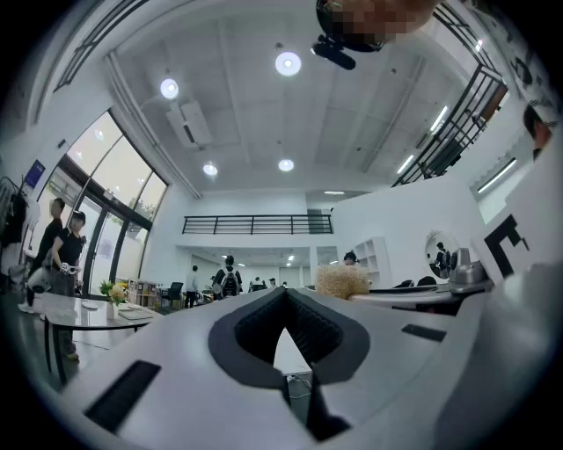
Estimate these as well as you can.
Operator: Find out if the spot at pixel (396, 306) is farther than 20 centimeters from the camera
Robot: no
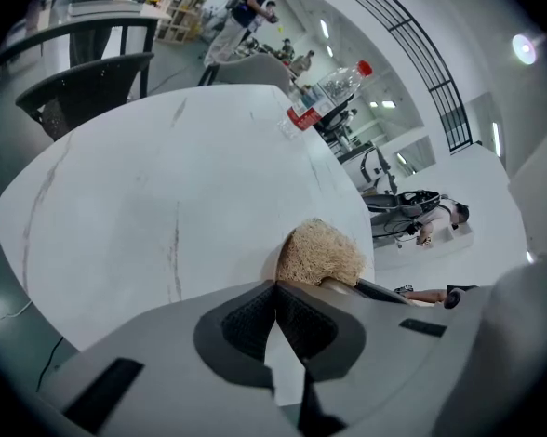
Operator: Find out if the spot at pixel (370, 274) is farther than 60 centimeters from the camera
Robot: no
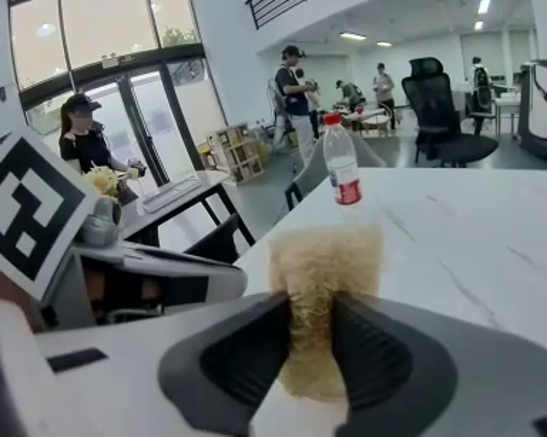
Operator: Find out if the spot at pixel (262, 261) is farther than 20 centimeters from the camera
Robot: yes
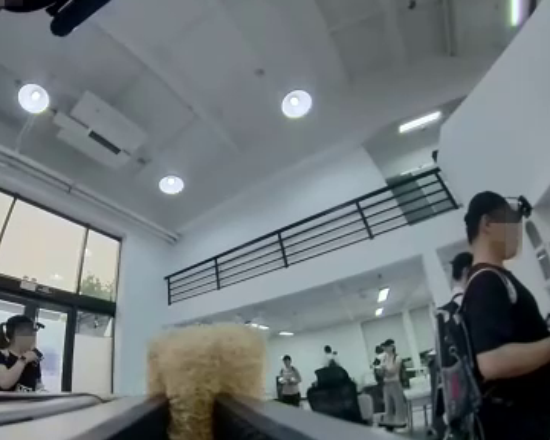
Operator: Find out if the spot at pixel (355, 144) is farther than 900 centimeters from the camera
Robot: no
